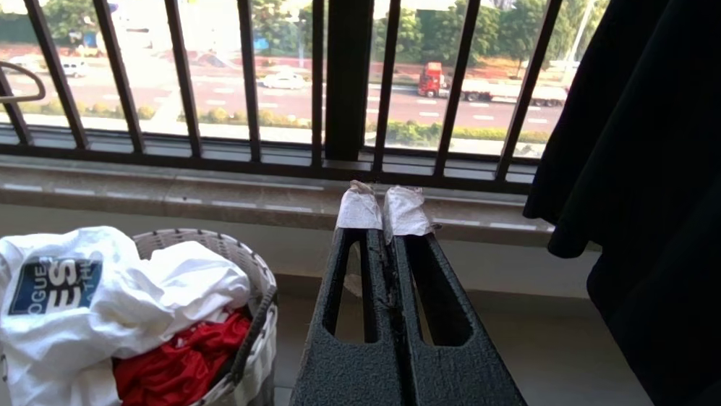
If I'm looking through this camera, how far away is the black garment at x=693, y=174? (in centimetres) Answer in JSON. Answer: {"value_cm": 37.8}
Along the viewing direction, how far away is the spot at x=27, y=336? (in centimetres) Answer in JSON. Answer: {"value_cm": 55.9}
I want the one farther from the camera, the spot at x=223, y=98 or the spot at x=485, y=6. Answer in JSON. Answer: {"value": "spot at x=223, y=98"}
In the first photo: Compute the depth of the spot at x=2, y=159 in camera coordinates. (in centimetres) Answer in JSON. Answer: {"value_cm": 100.5}
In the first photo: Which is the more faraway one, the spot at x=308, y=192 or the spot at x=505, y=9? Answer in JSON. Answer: {"value": "spot at x=308, y=192"}
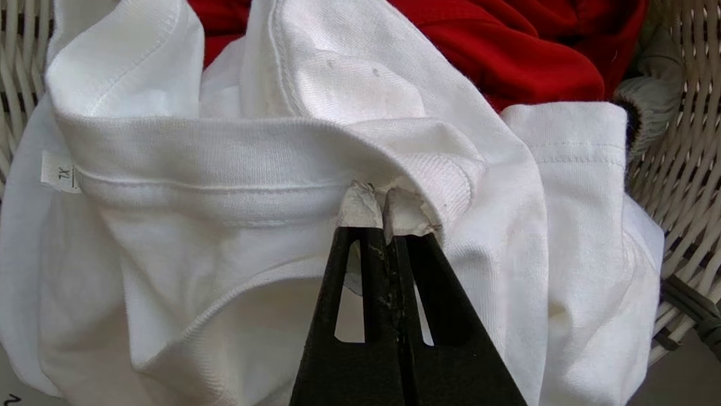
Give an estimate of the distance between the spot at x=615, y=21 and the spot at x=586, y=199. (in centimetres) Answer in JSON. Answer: {"value_cm": 11.5}
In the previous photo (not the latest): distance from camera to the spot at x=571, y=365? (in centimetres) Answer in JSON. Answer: {"value_cm": 102.0}
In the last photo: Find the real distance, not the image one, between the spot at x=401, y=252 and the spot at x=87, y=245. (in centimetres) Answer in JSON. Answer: {"value_cm": 11.5}
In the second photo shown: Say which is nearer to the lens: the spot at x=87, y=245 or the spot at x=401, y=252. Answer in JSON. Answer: {"value": "spot at x=401, y=252"}
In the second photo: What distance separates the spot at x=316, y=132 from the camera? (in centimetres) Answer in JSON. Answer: {"value_cm": 11.8}
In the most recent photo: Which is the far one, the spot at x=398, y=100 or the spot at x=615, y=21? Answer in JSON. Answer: {"value": "spot at x=615, y=21"}
